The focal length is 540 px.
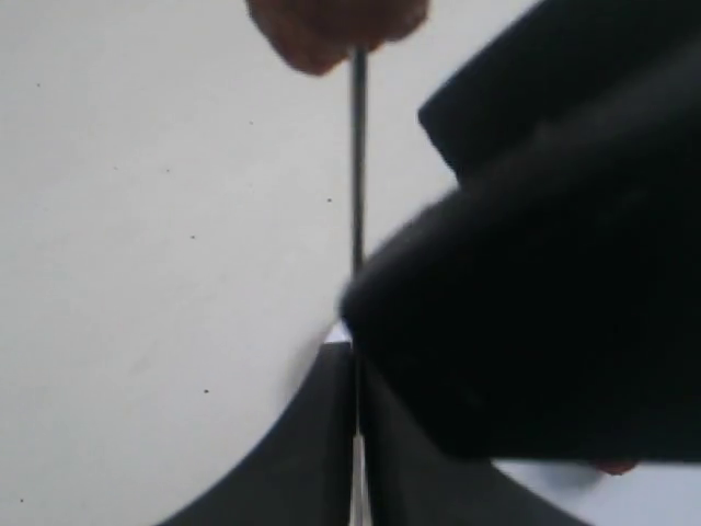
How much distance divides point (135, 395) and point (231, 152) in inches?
4.70

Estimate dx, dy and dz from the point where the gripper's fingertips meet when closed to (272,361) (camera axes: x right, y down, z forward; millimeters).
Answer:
(-35, 21, 116)

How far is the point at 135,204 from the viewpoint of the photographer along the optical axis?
0.837ft

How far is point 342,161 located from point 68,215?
0.13 meters

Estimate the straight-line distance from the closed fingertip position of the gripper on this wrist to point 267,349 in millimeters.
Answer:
124

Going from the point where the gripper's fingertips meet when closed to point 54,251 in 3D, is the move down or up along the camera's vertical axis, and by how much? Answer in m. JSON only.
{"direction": "up", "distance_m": 0.026}

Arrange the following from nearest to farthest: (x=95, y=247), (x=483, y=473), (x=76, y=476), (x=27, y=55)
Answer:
(x=483, y=473) → (x=76, y=476) → (x=95, y=247) → (x=27, y=55)

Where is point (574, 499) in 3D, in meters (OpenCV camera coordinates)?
(0.093, 0.107, 0.224)

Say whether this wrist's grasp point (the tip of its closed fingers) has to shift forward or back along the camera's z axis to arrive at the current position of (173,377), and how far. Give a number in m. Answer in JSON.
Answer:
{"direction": "forward", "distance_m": 0.111}

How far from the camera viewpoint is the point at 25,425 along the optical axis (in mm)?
220

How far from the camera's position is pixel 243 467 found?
0.07 m

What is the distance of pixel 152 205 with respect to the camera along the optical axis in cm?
25.6

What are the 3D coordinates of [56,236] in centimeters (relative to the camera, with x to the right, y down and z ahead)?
(-13.3, -0.1, 24.8)

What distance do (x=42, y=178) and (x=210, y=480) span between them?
0.520ft

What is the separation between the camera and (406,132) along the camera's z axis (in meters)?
0.28

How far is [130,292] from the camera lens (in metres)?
0.24

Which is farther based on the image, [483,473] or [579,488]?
[579,488]

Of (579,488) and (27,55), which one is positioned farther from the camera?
(27,55)

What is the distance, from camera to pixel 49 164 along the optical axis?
0.26 meters

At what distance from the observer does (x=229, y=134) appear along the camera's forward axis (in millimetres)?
271

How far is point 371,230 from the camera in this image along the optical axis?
260 mm

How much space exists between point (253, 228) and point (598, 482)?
185 mm

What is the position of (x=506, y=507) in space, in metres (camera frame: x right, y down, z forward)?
(0.017, 0.030, 0.060)

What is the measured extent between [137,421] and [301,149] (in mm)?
144

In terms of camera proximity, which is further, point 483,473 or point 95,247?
point 95,247

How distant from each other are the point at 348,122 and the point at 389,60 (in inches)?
1.78

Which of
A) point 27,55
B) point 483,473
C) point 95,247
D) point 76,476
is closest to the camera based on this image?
point 483,473
